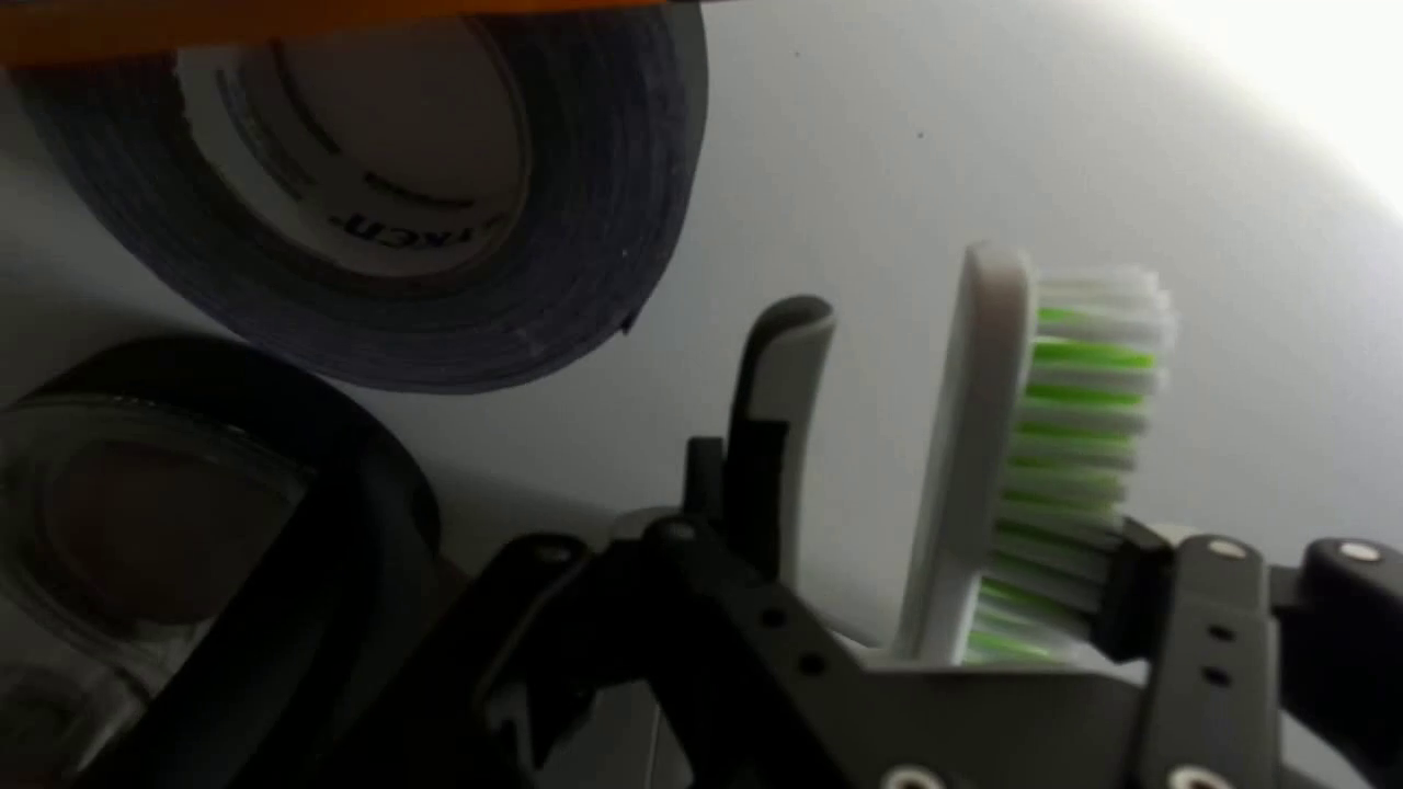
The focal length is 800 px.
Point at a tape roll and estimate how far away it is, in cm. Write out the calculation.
Pixel: (437, 330)
Endpoints: (121, 244), (693, 180)
Span in pixels = √((693 - 121)² + (244 - 180)²) = 576 px
True span ≈ 14.3 cm
Depth = focal length · true span / span in pixels = 800 · 14.3 / 576 = 19.9 cm
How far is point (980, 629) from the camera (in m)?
0.142
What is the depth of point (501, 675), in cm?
9.2
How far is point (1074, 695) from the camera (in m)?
0.092
